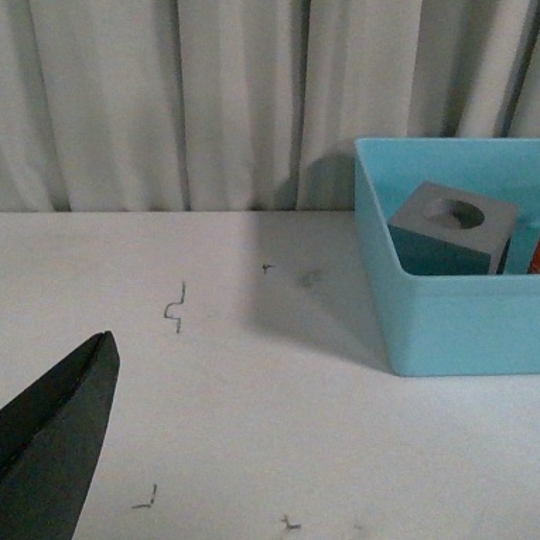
jaw tip to the gray cube @ (448, 232) distance = 37.8 centimeters
claw tip to the box @ (508, 324) distance = 34.5 centimeters
